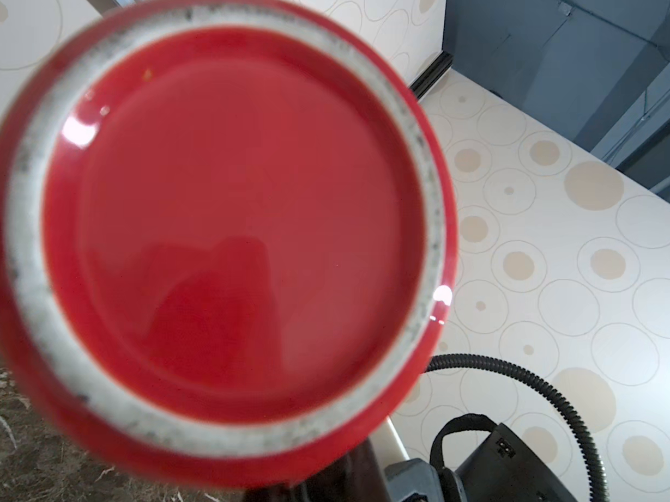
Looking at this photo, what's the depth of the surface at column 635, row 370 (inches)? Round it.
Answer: approximately 28 inches
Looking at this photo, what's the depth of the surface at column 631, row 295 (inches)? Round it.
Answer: approximately 29 inches
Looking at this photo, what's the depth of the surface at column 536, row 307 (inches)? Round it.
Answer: approximately 30 inches
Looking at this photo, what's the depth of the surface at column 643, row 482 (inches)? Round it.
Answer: approximately 27 inches
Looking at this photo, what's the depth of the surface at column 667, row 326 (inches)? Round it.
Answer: approximately 28 inches
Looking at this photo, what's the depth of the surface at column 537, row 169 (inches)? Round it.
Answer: approximately 33 inches
